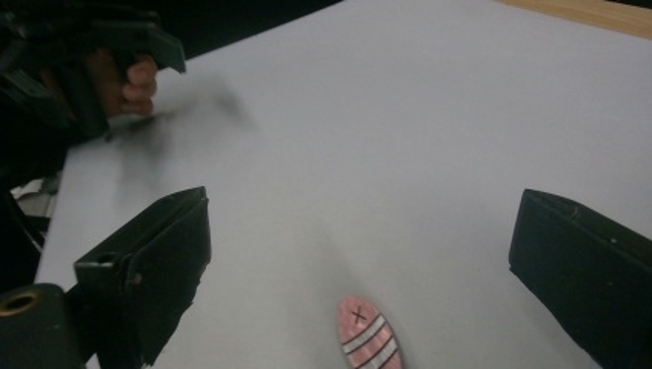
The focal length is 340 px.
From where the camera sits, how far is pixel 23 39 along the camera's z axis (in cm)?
23.1

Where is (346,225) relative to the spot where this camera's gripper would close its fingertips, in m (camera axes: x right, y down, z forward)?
(0.004, 0.019, 0.096)

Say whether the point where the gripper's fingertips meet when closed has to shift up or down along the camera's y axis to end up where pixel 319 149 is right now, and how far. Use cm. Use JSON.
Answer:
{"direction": "up", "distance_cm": 3.4}

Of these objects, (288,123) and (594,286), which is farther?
(288,123)

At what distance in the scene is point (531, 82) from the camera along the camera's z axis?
269 millimetres

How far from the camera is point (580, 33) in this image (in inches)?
11.97

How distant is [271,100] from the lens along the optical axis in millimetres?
335

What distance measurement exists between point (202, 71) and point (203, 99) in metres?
0.077

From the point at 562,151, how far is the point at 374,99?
0.149 m

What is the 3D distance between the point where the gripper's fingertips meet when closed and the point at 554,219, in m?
0.057

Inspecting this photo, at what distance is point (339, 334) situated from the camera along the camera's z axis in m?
0.163

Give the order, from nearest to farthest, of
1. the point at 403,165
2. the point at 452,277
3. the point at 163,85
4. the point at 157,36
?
the point at 452,277 → the point at 403,165 → the point at 157,36 → the point at 163,85

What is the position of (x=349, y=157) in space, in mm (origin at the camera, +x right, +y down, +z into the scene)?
(18, -20, 251)

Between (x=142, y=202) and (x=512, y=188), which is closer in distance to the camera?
(x=512, y=188)

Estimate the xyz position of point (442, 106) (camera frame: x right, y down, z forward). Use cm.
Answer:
(9.5, -6.3, 27.2)

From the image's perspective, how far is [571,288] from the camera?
7.4cm

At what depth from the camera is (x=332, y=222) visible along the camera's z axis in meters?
0.212

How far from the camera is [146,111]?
0.333m

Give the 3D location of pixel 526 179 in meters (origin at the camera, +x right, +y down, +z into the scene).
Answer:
(0.124, -0.003, 0.204)

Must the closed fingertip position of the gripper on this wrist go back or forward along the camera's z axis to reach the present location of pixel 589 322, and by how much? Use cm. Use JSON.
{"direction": "back", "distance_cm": 4.3}

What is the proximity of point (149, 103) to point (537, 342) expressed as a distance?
0.359 m

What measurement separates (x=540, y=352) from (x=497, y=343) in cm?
1.6

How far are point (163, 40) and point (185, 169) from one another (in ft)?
0.338

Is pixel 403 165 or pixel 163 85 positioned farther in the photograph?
pixel 163 85

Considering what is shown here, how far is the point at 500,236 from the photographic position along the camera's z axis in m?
0.181

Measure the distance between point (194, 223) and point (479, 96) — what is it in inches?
10.25

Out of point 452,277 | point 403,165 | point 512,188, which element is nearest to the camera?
point 452,277
